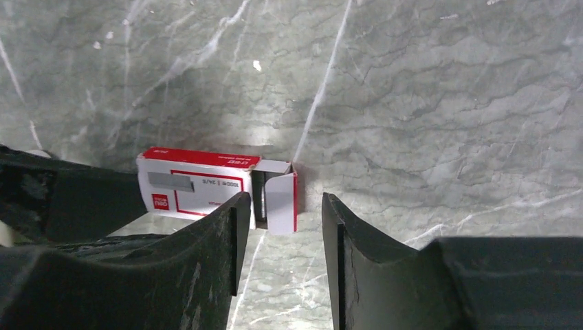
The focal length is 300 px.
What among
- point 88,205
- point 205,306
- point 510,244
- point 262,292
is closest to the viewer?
point 510,244

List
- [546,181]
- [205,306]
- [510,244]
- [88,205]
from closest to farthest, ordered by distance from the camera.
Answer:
[510,244] < [205,306] < [546,181] < [88,205]

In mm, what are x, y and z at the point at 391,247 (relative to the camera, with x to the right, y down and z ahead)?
(25, 22, 78)

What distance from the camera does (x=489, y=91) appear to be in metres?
0.128

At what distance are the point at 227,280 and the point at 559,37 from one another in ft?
0.521

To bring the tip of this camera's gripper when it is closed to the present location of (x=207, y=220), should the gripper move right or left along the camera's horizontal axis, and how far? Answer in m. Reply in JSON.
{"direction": "left", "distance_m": 0.026}

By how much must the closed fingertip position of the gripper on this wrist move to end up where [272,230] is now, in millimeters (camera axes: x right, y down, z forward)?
(-8, 19, 19)

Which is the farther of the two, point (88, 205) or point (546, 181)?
point (88, 205)

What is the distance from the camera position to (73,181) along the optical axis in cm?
15.3

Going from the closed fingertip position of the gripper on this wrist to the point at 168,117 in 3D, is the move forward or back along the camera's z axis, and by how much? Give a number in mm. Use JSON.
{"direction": "forward", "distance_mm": 20}

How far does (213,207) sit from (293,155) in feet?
0.175

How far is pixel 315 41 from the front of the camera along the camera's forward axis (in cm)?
13.7

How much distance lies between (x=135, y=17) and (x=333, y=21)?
0.102 meters

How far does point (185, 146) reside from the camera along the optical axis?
0.174m

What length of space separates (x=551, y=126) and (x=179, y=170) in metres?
0.178

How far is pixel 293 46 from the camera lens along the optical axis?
0.140m

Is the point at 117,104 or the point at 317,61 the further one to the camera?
the point at 117,104

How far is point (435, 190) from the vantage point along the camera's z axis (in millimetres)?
149

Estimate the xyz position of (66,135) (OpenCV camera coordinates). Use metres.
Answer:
(-0.150, -0.018, 0.192)

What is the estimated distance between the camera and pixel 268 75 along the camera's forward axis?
0.484 ft

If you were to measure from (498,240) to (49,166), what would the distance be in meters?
0.189

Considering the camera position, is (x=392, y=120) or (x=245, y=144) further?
(x=245, y=144)

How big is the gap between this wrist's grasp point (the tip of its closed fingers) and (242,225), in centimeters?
2.4

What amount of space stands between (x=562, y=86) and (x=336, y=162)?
0.328 ft

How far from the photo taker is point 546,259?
0.032 m

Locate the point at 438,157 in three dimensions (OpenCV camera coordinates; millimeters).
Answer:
(68, -3, 143)

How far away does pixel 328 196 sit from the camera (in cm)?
13.9
